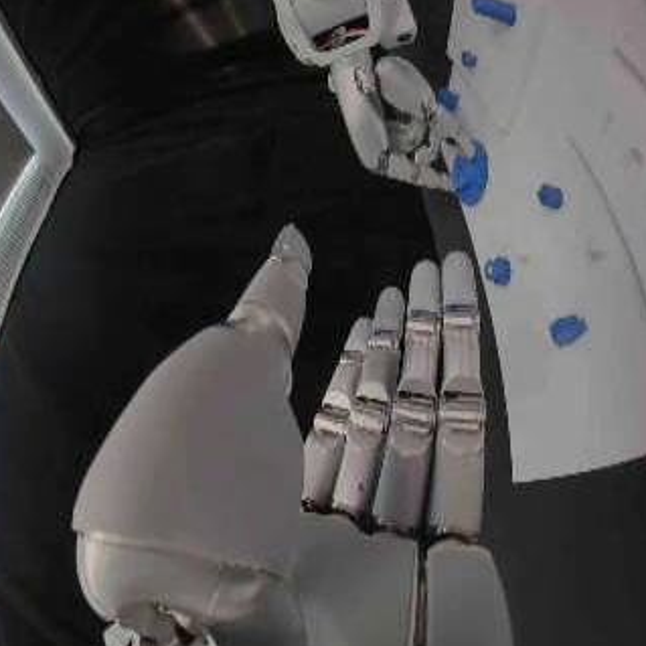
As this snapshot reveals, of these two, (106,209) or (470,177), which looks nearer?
(470,177)

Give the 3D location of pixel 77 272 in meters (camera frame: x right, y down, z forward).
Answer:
(-1.026, -0.201, 0.877)

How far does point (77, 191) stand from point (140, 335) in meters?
1.108

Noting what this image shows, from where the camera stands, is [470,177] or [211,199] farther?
[211,199]

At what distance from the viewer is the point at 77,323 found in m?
0.773

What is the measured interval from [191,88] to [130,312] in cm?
118.6

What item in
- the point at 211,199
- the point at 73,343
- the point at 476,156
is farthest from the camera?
the point at 211,199

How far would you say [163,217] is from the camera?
3.257ft

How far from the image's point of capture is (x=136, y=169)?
3.811ft

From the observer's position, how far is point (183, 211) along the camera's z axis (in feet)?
3.288

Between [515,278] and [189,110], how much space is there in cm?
180.0

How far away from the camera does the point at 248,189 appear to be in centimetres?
104.1

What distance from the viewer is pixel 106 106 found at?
1193 millimetres

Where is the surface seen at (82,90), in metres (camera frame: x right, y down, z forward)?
(-1.390, -1.214, 1.056)

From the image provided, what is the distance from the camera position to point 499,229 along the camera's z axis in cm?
23.8

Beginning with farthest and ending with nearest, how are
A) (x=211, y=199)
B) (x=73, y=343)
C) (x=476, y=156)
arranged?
(x=211, y=199)
(x=73, y=343)
(x=476, y=156)

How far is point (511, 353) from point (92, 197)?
172.4 cm

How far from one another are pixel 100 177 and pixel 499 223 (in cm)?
178.9

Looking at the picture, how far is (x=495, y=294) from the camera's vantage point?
0.246 meters

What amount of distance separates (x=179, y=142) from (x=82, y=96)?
0.821 m

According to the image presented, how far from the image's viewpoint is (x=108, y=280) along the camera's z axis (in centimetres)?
85.9

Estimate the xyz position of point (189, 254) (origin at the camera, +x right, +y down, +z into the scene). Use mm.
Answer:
(-469, -206, 908)
